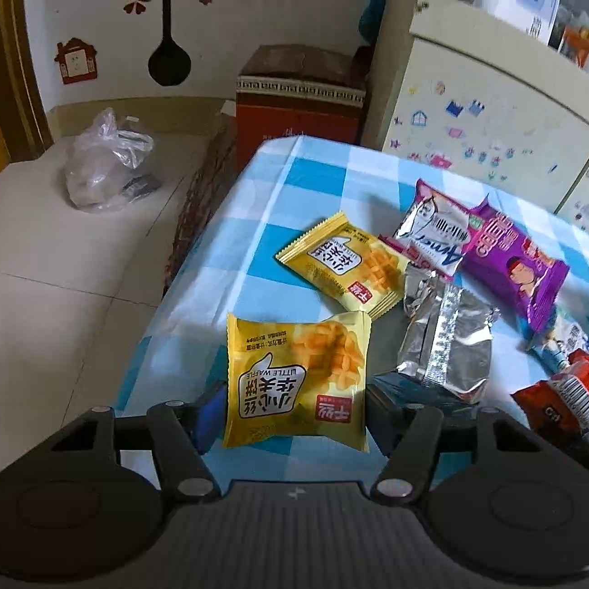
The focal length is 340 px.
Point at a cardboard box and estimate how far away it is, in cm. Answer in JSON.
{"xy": [292, 89], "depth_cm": 44.5}
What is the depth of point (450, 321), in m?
0.19
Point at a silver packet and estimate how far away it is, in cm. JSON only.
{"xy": [445, 350], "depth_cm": 18.0}
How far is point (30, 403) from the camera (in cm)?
40.0
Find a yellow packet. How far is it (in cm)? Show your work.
Location: (296, 379)
Endpoints: (228, 377), (364, 381)
Size in the image = sqrt((364 - 228)^2 + (381 - 377)^2) = 136 px
Real size ≈ 5.6 cm
Depth = focal length * real size / size in the image = 340 * 5.6 / 136 = 14.0 cm
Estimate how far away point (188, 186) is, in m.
0.69
